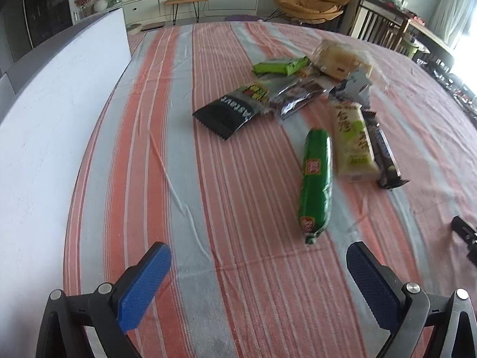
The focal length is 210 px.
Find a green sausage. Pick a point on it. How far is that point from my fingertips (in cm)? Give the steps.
Where the fingertips would meet: at (257, 238), depth ≈ 13.1 cm
Green sausage: at (316, 184), depth ≈ 14.2 cm
Forward = object depth − fingertip depth = 14.2 − 13.1 = 1.1 cm
Right of the fingertips ≈ 4.1 cm
Down from the fingertips ≈ -3.5 cm
Distance = √(forward² + right² + down²) = √(1.1² + 4.1² + (-3.5)²) = 5.5 cm
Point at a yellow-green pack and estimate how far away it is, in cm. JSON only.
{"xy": [352, 140], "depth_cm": 18.0}
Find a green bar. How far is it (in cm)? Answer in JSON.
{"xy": [282, 65], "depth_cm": 21.8}
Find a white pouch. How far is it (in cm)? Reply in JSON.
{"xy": [356, 85], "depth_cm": 20.0}
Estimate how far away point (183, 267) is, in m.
0.120
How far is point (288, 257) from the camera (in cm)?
13.3
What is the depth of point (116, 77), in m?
0.211
